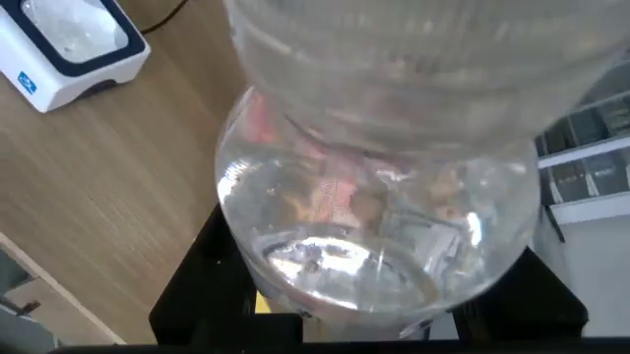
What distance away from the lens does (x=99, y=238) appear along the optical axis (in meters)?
0.331

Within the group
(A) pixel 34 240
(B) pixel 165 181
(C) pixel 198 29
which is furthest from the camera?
(C) pixel 198 29

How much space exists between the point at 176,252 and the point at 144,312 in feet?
0.234

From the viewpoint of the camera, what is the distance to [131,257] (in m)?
0.348

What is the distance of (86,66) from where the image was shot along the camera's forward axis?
30.5 cm

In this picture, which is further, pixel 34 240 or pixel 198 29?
pixel 198 29

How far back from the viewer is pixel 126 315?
33.2cm

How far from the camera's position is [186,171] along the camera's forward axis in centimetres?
42.0

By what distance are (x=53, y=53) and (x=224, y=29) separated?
288 millimetres

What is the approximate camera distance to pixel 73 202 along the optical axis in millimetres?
321

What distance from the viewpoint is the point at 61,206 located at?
12.34 inches

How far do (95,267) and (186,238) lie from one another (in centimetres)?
9.9

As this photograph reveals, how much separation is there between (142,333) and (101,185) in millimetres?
165

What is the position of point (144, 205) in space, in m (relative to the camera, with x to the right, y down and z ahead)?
(-0.199, 0.035, 0.371)

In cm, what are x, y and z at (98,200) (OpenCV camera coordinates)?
(-23.0, 2.7, 33.8)

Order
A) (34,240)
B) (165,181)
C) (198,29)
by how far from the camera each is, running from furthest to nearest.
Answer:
(198,29) → (165,181) → (34,240)

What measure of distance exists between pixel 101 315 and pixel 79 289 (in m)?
0.034

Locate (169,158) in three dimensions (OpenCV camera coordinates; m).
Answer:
(-0.185, -0.020, 0.408)

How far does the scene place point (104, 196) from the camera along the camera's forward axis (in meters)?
0.343

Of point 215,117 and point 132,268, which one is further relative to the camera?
point 215,117

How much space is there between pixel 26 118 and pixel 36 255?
5.21 inches

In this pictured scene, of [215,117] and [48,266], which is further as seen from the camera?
[215,117]

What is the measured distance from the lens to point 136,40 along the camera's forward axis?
342 mm
